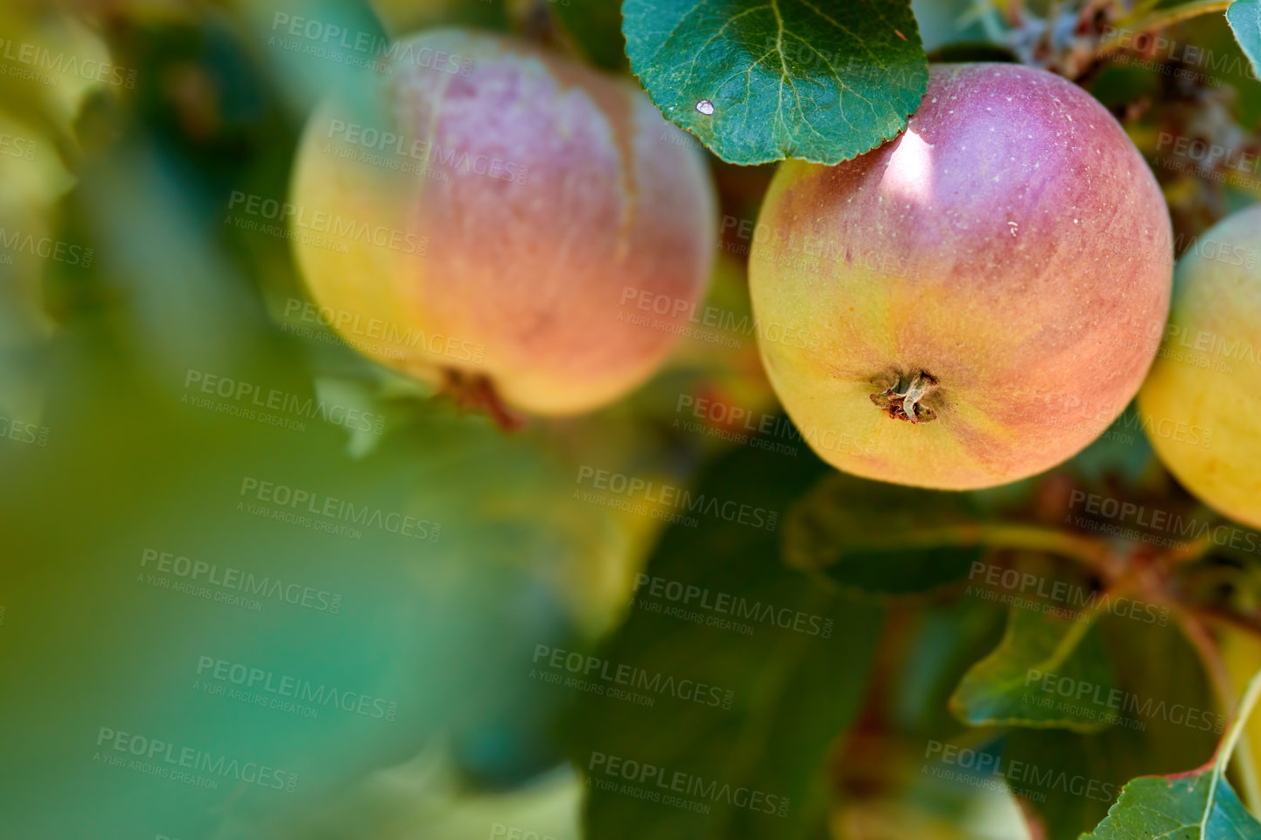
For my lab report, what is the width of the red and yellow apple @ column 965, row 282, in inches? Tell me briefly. Maybe 2.7 in.
